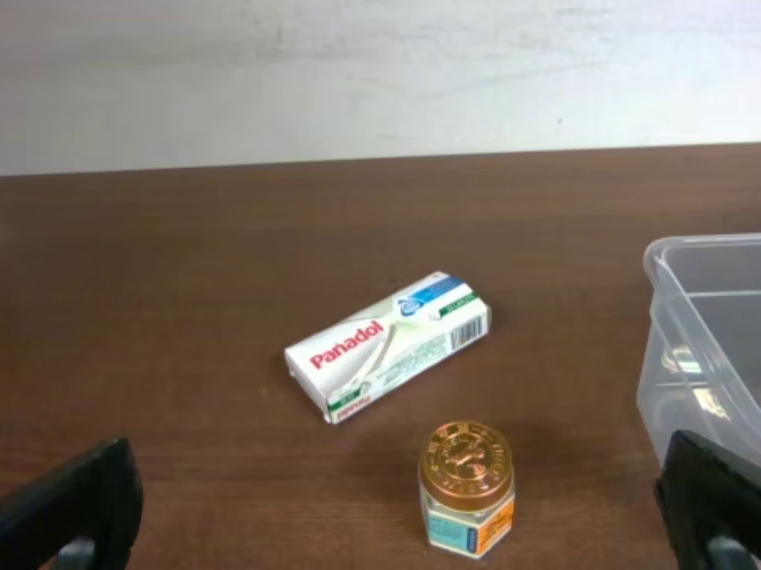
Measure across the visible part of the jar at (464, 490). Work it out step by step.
Real size ≈ 3.8 cm
Endpoints: (421, 490), (514, 490)
Apparent size = 514 − 421 = 93 px
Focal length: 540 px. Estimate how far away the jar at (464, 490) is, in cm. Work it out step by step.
Distance = focal length × real size / apparent size = 540 × 3.8 / 93 = 22.1 cm
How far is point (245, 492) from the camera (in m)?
0.276
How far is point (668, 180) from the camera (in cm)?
54.1
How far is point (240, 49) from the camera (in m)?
0.560
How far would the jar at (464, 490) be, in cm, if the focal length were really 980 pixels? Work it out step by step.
Distance = focal length × real size / apparent size = 980 × 3.8 / 93 = 40.0 cm
